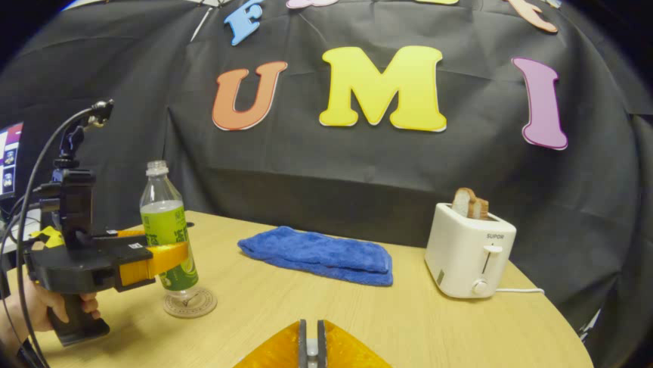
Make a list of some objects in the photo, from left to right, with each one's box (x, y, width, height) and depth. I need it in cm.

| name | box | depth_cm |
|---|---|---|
| round coaster | [163, 288, 53, 30] | 33.6 |
| colorful letter | [212, 61, 76, 69] | 76.8 |
| blue towel | [238, 226, 155, 59] | 48.2 |
| colorful letter | [320, 45, 127, 87] | 51.1 |
| white toaster | [425, 203, 91, 95] | 35.7 |

